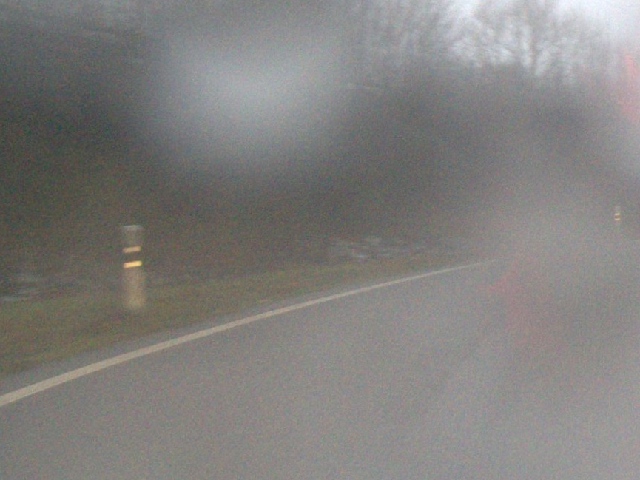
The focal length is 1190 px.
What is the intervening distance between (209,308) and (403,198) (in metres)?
25.3

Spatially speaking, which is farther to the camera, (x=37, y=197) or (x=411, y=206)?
(x=411, y=206)

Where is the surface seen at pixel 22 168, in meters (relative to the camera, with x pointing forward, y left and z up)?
(23.46, 5.59, 1.30)

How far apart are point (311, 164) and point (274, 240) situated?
5279 mm

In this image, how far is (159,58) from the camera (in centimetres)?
2922

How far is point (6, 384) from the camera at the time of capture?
865 cm

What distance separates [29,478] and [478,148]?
1505 inches

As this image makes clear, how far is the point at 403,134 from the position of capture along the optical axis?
39534 millimetres

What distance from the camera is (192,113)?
92.9ft

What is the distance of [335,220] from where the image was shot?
34.2m

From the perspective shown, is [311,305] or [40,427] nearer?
[40,427]

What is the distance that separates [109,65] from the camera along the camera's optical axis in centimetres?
2510

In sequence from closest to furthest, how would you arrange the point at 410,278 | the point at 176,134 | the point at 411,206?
1. the point at 410,278
2. the point at 176,134
3. the point at 411,206

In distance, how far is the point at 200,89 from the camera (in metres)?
28.5

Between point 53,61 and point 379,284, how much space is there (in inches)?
347

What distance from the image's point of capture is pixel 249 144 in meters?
28.6

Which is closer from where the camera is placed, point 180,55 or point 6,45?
point 6,45

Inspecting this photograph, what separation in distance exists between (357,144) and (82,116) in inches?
357

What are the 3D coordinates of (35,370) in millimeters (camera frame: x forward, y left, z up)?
(9360, 2127, -933)

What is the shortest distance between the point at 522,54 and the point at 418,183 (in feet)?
31.8

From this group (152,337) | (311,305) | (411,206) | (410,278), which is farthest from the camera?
(411,206)

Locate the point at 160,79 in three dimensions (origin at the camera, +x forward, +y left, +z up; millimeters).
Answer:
(29155, 3802, 3671)

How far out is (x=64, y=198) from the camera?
2424 cm
